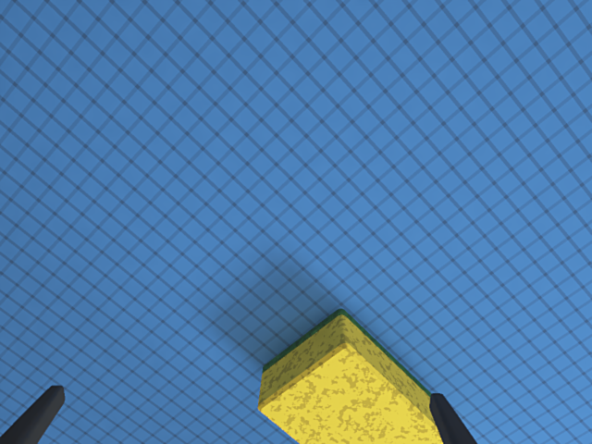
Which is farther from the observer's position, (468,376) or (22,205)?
(468,376)

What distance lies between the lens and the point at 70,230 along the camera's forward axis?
0.885 feet

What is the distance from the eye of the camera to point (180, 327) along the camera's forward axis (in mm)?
293

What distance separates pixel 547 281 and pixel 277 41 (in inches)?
7.90

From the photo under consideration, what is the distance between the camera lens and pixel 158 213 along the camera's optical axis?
0.868 feet

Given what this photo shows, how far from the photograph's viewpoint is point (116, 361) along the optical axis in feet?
0.997

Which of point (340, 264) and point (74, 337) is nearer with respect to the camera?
point (340, 264)

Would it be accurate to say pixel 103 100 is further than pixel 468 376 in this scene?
No

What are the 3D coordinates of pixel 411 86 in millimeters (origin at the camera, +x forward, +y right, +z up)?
(236, 57, 67)

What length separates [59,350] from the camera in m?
0.301

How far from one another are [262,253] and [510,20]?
17.1cm

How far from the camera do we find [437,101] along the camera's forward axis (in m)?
0.238

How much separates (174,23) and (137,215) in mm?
103

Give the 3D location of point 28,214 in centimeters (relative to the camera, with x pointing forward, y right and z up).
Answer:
(26.6, -14.9, 0.4)

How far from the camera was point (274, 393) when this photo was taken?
0.267 metres

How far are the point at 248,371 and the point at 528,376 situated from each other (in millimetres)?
177

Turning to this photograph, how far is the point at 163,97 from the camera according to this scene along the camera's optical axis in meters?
0.240
